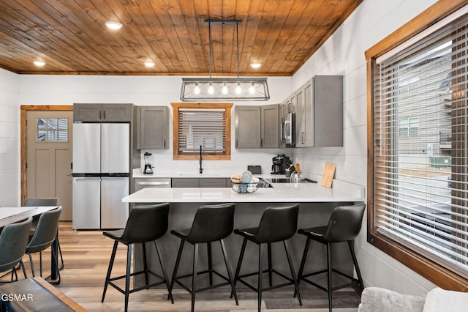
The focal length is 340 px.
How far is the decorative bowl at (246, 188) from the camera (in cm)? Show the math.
Edges: (232, 188), (257, 187)
Real size: about 24.5 cm
Size in the image = sqrt((257 - 232)^2 + (188 - 187)^2) = 25 px
Distance from the camera = focal length * real size / size in the image = 340 * 24.5 / 25 = 333.2 cm
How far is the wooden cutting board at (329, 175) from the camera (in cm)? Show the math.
Edges: (331, 163), (325, 187)
Real size: about 29.8 cm
Size in the image = sqrt((331 - 325)^2 + (187 - 163)^2) = 25 px
Distance from the camera = focal length * real size / size in the image = 340 * 29.8 / 25 = 405.3 cm
